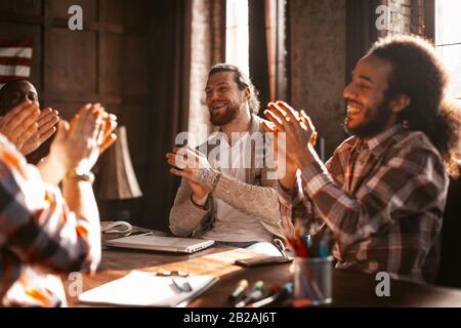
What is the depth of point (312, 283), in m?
1.219
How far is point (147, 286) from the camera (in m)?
1.368
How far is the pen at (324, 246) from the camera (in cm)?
122.4
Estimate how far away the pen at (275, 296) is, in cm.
124.8
